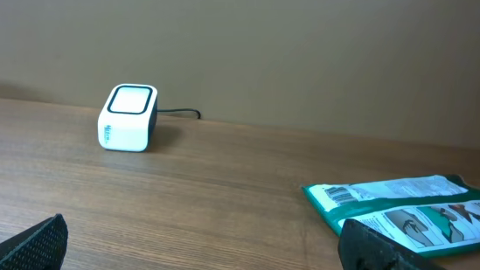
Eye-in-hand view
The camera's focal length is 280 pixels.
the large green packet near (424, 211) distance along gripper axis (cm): 22
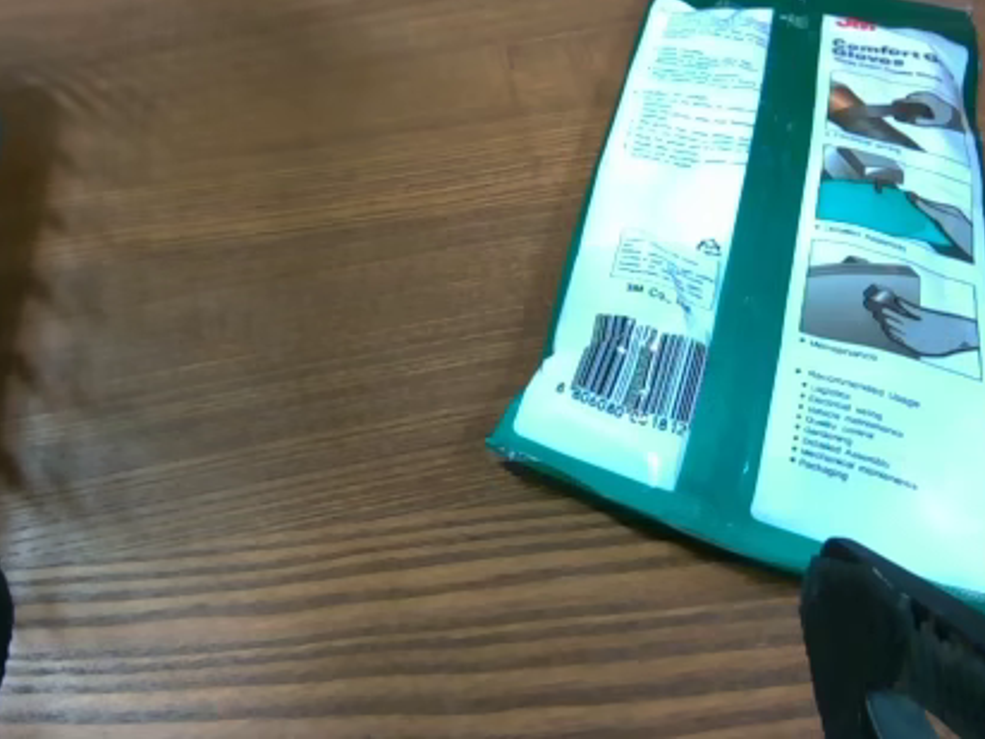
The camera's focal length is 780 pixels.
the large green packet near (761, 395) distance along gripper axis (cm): 12
